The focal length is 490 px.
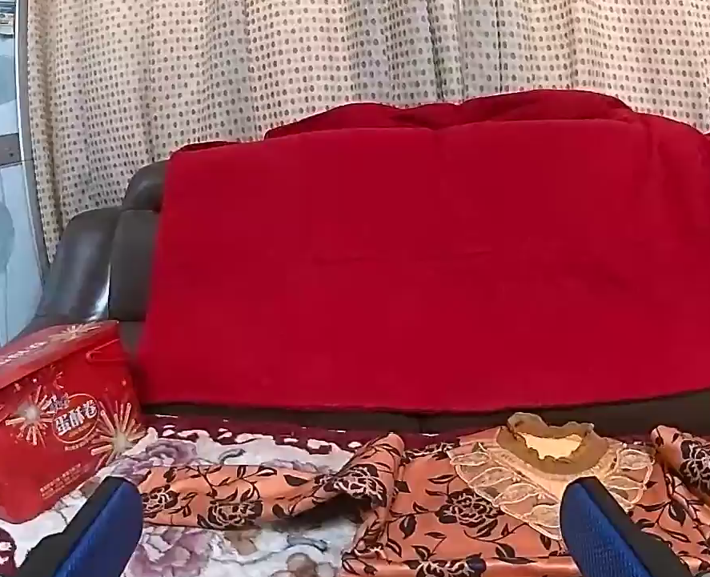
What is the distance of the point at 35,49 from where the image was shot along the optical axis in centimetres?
102.7

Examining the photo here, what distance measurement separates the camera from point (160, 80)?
41.39 inches

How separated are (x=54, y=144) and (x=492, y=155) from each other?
43.86 inches

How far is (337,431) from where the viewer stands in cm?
71.8

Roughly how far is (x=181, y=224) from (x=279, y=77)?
1.309 feet

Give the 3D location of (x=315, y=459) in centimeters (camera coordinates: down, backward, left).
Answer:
(22.9, -62.9, 5.3)

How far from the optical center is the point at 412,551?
441mm

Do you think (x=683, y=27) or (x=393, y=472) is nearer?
(x=393, y=472)

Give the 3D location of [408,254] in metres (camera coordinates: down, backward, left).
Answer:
(-0.055, -0.795, -0.087)

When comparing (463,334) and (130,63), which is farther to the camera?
(130,63)

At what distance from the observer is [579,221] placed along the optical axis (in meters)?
0.732

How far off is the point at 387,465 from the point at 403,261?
35.6 cm

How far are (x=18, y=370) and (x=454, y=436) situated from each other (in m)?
0.619

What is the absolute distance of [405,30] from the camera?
92.3 cm

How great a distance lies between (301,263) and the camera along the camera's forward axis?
835 mm

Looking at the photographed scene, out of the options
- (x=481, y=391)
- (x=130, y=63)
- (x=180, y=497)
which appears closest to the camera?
(x=180, y=497)

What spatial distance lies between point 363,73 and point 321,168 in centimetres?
29.9

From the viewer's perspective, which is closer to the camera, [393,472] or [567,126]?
[393,472]

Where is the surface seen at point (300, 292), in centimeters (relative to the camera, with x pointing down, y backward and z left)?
(0.6, -82.4, 9.1)

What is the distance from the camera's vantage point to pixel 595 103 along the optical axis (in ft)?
2.689

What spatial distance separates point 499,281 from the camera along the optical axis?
750 mm

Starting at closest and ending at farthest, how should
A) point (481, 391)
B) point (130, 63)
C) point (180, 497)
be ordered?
point (180, 497) < point (481, 391) < point (130, 63)

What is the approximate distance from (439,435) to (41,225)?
1.180 m
